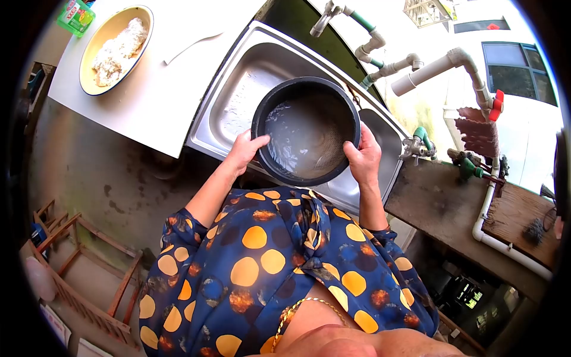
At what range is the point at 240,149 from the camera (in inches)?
14.11

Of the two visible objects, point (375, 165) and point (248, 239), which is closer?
point (248, 239)

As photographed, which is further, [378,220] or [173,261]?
[378,220]

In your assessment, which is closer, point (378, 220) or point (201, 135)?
point (378, 220)

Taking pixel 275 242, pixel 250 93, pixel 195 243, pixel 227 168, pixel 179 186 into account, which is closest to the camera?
pixel 275 242

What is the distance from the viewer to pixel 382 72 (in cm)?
44.0

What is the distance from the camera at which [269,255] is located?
0.189m

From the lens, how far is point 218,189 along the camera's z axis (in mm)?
338

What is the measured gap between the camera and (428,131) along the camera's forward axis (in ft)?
7.398

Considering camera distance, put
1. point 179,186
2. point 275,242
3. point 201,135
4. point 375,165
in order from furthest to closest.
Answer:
1. point 179,186
2. point 201,135
3. point 375,165
4. point 275,242

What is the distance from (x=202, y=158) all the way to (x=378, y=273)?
100.4 cm

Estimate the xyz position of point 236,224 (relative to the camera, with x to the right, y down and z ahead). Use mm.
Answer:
(-69, 65, 223)

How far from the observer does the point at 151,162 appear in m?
0.889

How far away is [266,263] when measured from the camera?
0.179 metres

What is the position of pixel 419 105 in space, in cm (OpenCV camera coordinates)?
(186.8, -98.4, 200.9)

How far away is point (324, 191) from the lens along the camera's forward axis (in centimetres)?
62.7

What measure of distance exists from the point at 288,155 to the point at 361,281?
1.180 ft

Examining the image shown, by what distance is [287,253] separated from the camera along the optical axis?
0.202 m

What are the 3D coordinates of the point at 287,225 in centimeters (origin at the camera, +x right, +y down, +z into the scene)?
(-0.2, 6.6, 22.9)

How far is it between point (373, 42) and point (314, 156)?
0.347 m

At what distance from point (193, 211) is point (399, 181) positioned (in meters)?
0.746

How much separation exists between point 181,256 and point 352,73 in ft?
2.666

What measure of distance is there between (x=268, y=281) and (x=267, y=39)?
57.4 centimetres
